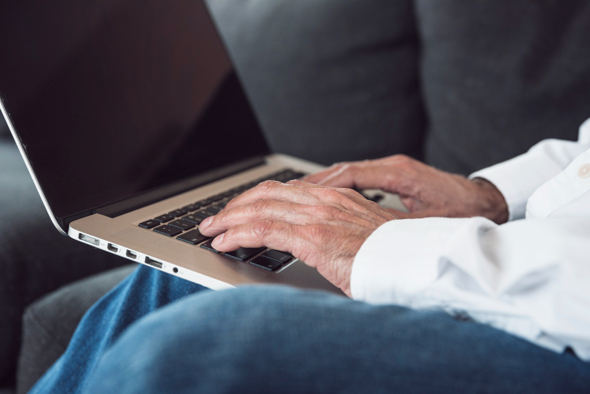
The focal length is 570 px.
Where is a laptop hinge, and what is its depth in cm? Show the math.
Location: (165, 191)
Edges: (61, 225), (264, 160)
Size in the image = √((264 - 61)² + (225 - 160)²) = 213 px
Actual size ≈ 16.8 cm
Distance from the camera = focal length · actual size / size in the image = 570 · 16.8 / 213 = 45.0 cm
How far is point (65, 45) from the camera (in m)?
0.398
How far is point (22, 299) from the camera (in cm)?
49.8
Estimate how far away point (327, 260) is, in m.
0.318
